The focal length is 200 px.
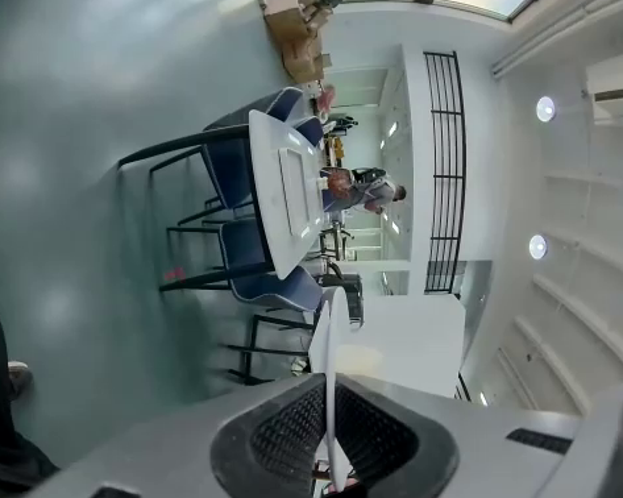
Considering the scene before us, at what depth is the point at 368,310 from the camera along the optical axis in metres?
4.341

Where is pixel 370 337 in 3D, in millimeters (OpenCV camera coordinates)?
(1149, 1718, 3510)

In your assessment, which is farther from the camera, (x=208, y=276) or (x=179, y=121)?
(x=179, y=121)

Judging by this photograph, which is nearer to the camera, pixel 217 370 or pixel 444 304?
pixel 217 370

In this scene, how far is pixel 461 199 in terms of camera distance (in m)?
3.984

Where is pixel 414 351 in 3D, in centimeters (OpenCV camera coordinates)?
(187.7, 183.7, 305.9)

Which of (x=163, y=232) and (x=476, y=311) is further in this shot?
(x=476, y=311)

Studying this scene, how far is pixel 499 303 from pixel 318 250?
5.524m

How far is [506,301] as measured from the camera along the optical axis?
4.158 meters

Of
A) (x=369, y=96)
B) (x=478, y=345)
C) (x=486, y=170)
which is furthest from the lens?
(x=369, y=96)

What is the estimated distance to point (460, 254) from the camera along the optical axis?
4.355m

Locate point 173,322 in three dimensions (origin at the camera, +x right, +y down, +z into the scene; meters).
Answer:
(-0.785, 0.387, 0.956)

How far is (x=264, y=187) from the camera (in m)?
0.651

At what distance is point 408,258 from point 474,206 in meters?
2.113

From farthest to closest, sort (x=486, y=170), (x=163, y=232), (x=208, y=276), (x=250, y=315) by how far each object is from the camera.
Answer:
(x=486, y=170), (x=250, y=315), (x=163, y=232), (x=208, y=276)

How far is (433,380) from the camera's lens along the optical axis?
7.956 feet

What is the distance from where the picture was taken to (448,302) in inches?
166.67

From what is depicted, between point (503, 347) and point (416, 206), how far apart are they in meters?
5.716

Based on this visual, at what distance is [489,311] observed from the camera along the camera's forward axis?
4399mm

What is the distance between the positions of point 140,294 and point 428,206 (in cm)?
508.0

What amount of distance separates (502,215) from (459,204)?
128.3cm

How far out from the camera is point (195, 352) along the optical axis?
1067 millimetres

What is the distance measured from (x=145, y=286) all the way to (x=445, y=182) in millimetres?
5344
